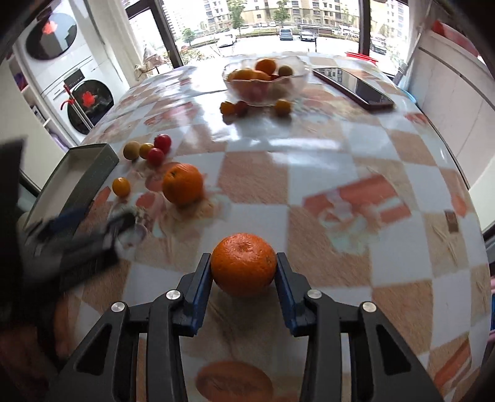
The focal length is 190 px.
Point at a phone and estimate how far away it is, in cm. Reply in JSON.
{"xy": [361, 92], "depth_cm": 21.1}
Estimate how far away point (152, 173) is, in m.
0.201
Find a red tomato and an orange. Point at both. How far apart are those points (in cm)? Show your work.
Red tomato: pixel (162, 141), depth: about 20.5 cm
Orange: pixel (243, 260), depth: about 9.8 cm
Offset in the image plane: about 14.7 cm
Depth offset = 20.5 - 9.8 = 10.7 cm
Total distance = sqrt(offset in the image plane^2 + depth offset^2) = sqrt(14.7^2 + 10.7^2) = 18.2 cm
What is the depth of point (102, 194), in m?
0.207
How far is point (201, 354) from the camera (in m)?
0.102
